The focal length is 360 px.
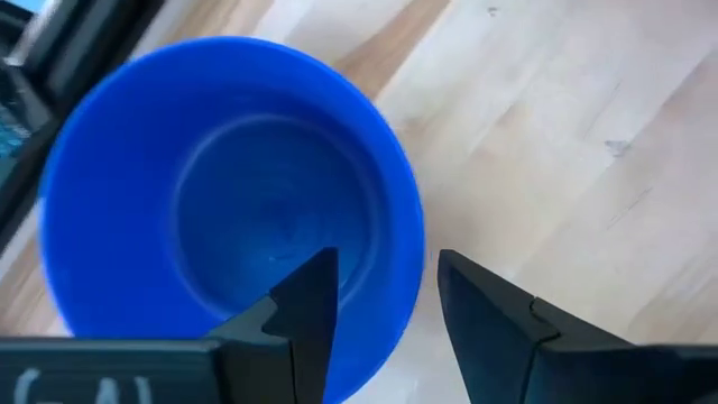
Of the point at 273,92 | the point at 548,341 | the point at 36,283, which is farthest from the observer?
the point at 36,283

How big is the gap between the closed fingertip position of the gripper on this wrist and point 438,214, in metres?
0.054

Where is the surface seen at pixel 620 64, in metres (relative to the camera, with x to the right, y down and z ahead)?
(0.103, -0.056, 0.142)

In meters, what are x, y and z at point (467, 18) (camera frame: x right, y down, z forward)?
(0.044, -0.077, 0.149)

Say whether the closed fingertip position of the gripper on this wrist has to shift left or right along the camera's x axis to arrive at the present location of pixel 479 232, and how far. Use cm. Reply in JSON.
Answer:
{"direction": "right", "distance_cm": 4.0}

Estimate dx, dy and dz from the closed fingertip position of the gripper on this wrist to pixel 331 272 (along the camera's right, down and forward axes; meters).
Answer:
(-0.018, -0.003, -0.019)

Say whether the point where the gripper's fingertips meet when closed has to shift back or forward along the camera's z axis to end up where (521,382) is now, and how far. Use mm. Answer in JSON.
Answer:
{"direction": "back", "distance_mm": 46}

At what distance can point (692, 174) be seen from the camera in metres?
0.143

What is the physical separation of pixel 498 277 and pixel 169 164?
13.4cm

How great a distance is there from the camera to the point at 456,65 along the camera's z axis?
0.497 ft

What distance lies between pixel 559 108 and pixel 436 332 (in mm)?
107

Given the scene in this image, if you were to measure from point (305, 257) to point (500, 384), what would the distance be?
10.4 centimetres

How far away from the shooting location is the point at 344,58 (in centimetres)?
15.7

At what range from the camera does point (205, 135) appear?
0.496 ft

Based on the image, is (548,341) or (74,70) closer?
(548,341)

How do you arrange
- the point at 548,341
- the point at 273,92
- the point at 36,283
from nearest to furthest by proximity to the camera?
the point at 548,341
the point at 273,92
the point at 36,283

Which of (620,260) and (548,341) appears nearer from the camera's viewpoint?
(548,341)

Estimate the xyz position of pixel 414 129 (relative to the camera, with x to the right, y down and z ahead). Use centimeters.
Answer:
(2.3, -3.3, 15.5)

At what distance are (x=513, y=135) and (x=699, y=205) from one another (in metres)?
0.077

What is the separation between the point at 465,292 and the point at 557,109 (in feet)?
0.341

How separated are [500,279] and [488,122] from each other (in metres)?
0.089

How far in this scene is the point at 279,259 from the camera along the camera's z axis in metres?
0.161

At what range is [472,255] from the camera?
15.6 cm

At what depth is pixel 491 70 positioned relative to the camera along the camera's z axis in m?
0.150

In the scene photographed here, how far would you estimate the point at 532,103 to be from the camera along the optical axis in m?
0.150

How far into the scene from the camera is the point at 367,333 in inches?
5.00
